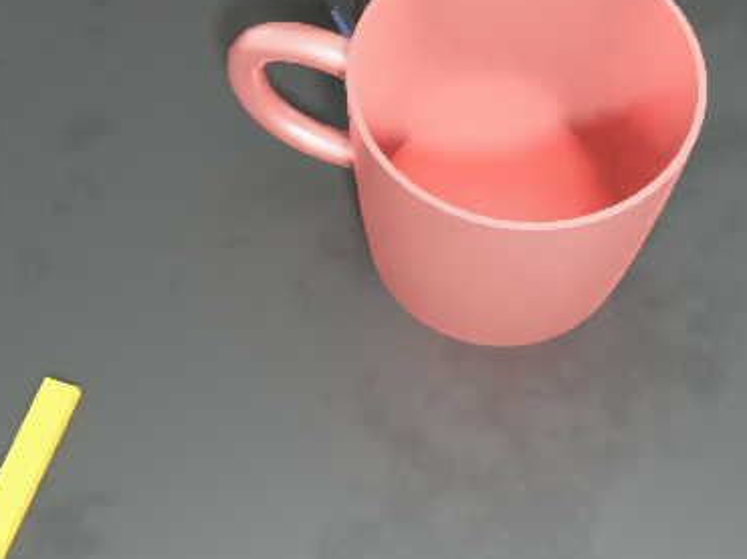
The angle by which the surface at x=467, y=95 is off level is 85°.
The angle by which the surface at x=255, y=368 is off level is 0°.
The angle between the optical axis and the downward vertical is 25°.
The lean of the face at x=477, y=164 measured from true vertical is 90°.
